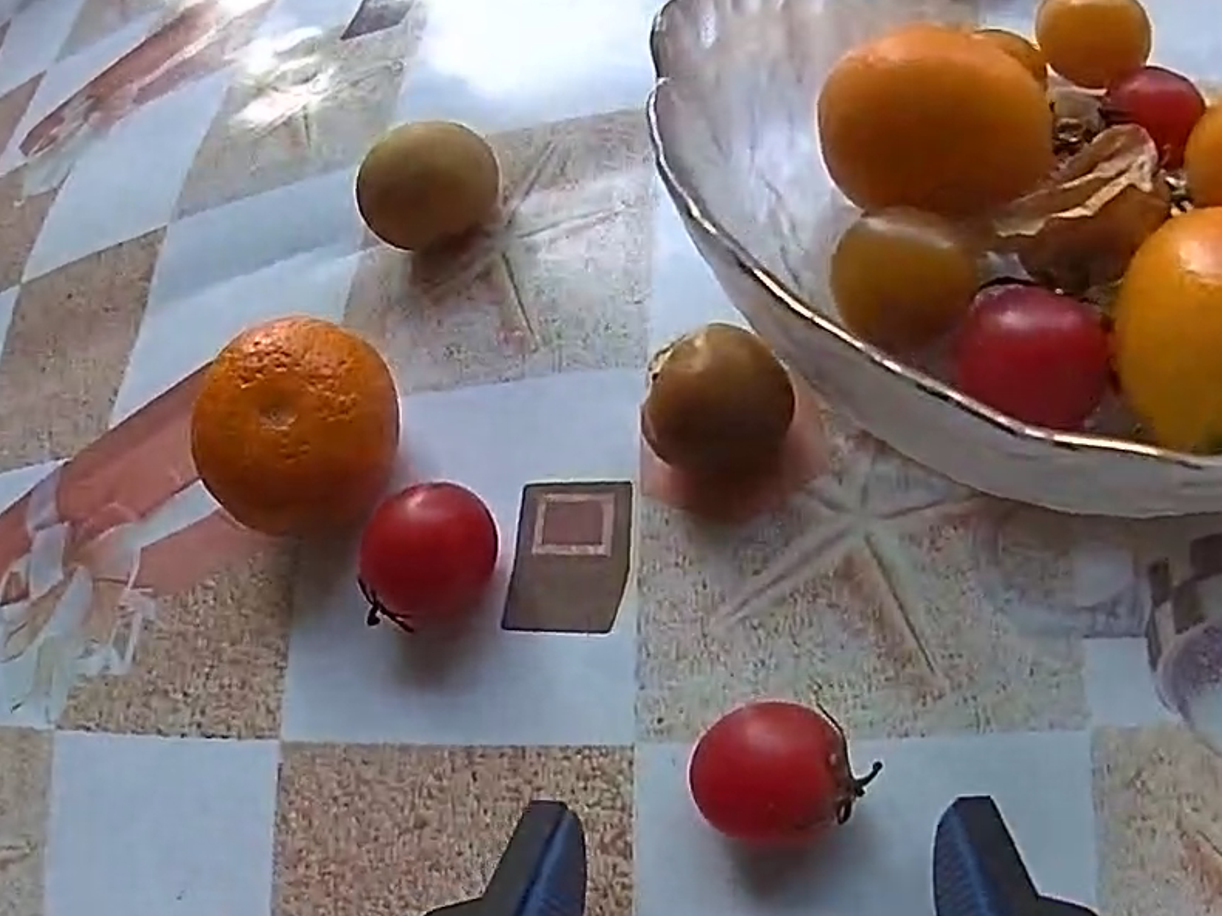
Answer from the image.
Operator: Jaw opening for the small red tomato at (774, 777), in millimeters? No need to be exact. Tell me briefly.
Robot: Looks like 21 millimetres.
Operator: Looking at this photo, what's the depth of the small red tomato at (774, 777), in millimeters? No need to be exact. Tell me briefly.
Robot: Roughly 117 millimetres from the viewpoint.
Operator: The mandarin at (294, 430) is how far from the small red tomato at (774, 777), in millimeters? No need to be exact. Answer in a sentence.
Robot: I'd say 90 millimetres.
